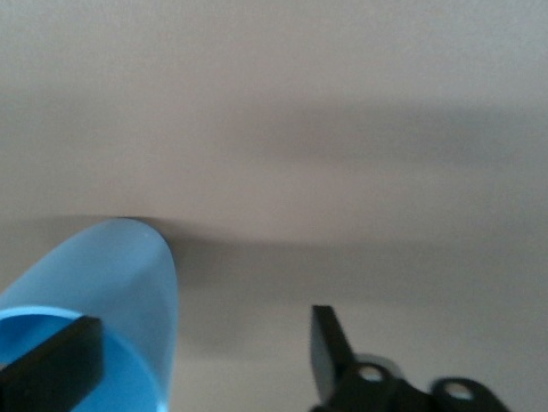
Does the hand have to go higher or lower in its camera image to point at the cup at pixel 127,275? Tell me briefly.
Answer:
Up.
How far left or right of the fingertips is the cup at pixel 127,275? Answer in a sentence.
Answer:
I'd say 3.3 cm to the left.
How far away does the cup at pixel 127,275 sit from the point where this was shot? Tell me briefly.
Answer:
About 17.4 cm.
